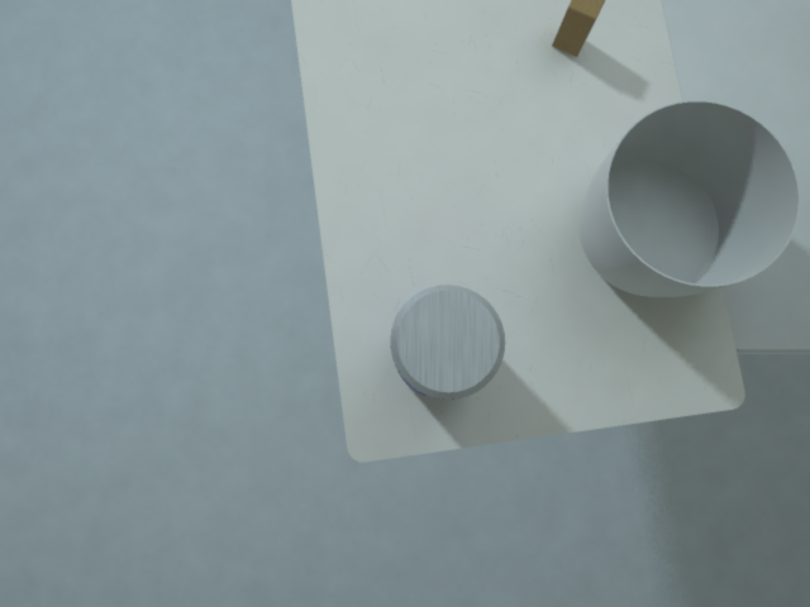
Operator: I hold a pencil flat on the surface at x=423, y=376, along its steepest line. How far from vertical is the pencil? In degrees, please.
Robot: 88
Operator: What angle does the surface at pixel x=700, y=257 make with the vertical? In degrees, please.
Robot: 90
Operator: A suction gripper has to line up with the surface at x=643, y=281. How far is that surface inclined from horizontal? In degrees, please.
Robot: 88
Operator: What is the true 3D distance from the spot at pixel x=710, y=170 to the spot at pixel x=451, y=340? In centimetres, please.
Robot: 27
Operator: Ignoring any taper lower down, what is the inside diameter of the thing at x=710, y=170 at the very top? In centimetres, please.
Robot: 12
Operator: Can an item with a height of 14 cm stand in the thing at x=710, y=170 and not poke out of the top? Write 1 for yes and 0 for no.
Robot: 0
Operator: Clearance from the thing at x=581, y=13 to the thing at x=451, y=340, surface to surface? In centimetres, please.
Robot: 23
